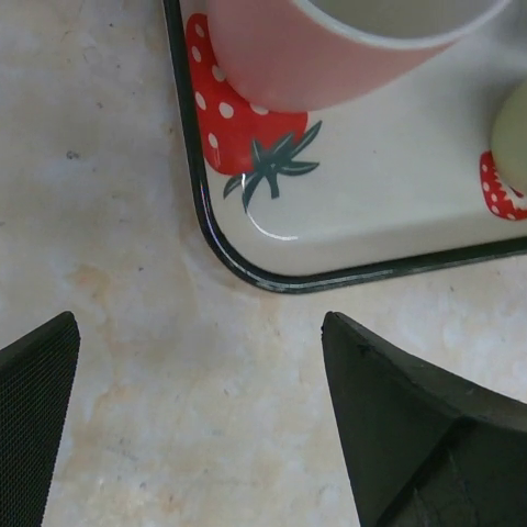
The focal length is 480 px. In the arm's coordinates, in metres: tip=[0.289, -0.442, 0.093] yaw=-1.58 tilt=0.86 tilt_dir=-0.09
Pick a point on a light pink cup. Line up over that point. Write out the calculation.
Light pink cup: at (306, 52)
Going straight down, the gripper lands at: (186, 303)
Error right in the image ≈ 0.028 m
Error up in the image ≈ 0.079 m
Image right, in the arm's axes = (cos(yaw), sin(yaw)) = (cos(-1.58), sin(-1.58)) = (-0.009, -1.000)
Image up, in the arm's axes = (-sin(yaw), cos(yaw)) = (1.000, -0.009)
Move = error right * image right + error up * image up = 0.028 * (-0.009, -1.000) + 0.079 * (1.000, -0.009) = (0.079, -0.029) m
New position = tip + move = (0.289, -0.442) + (0.079, -0.029) = (0.368, -0.471) m
Distance to move = sqrt(0.079^2 + (-0.029)^2) = 0.084 m
Lined up before the move (within 0.02 m)? 0.084 >= 0.02, so no
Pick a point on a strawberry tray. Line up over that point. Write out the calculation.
Strawberry tray: at (351, 194)
Going straight down, the gripper lands at: (186, 303)
Error right in the image ≈ 0.079 m
Error up in the image ≈ 0.052 m
Image right, in the arm's axes = (cos(yaw), sin(yaw)) = (cos(-1.58), sin(-1.58)) = (-0.009, -1.000)
Image up, in the arm's axes = (-sin(yaw), cos(yaw)) = (1.000, -0.009)
Move = error right * image right + error up * image up = 0.079 * (-0.009, -1.000) + 0.052 * (1.000, -0.009) = (0.051, -0.079) m
New position = tip + move = (0.289, -0.442) + (0.051, -0.079) = (0.340, -0.521) m
Distance to move = sqrt(0.051^2 + (-0.079)^2) = 0.094 m
Lined up before the move (within 0.02 m)? 0.094 >= 0.02, so no
